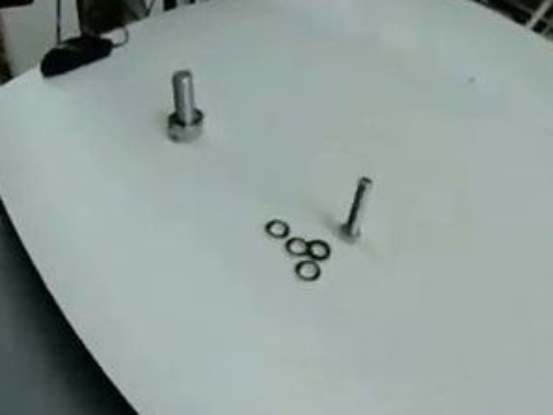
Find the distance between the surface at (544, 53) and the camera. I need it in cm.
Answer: 72.5 centimeters
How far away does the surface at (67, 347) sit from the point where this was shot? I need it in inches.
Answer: 9.3 inches
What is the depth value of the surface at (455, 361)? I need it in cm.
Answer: 23.2 centimeters
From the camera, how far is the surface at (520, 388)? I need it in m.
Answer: 0.216 meters
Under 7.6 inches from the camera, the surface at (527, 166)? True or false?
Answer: false
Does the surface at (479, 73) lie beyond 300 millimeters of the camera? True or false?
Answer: true
